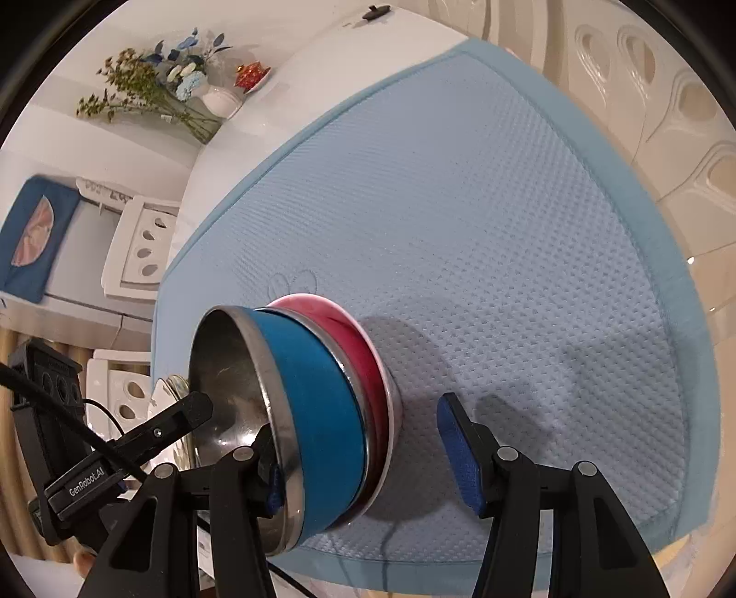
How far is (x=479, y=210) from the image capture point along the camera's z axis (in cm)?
16.0

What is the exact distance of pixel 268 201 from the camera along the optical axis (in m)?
0.300

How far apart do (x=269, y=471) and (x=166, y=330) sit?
19.24 inches

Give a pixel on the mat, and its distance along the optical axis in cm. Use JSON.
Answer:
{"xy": [483, 207], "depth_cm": 15.8}

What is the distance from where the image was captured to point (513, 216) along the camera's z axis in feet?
0.480

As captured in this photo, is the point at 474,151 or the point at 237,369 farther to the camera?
the point at 474,151

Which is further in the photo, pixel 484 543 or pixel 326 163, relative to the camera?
pixel 326 163

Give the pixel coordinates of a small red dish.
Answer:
(250, 74)

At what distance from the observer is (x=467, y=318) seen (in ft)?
0.505

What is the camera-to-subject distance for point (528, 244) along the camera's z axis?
0.139m

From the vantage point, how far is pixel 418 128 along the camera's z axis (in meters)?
0.199

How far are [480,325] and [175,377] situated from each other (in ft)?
1.106

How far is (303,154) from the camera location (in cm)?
28.5

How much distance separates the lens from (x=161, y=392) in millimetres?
293

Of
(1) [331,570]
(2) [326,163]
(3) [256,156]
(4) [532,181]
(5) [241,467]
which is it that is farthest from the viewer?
(3) [256,156]

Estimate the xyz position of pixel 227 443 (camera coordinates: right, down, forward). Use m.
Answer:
(-0.087, 0.071, 0.146)

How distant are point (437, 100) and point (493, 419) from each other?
0.860 feet

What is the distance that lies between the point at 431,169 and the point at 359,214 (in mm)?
68

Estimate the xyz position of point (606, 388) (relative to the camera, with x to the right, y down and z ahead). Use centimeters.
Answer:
(11.8, 3.1, 10.3)

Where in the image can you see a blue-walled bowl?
(318,414)
